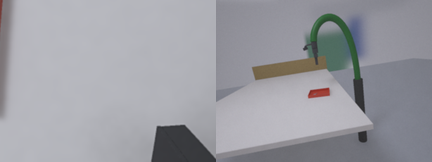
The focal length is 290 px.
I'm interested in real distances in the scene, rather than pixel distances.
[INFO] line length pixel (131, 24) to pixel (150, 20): 3 cm
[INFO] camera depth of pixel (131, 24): 36 cm
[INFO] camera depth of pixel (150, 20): 36 cm
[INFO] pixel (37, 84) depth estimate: 36 cm
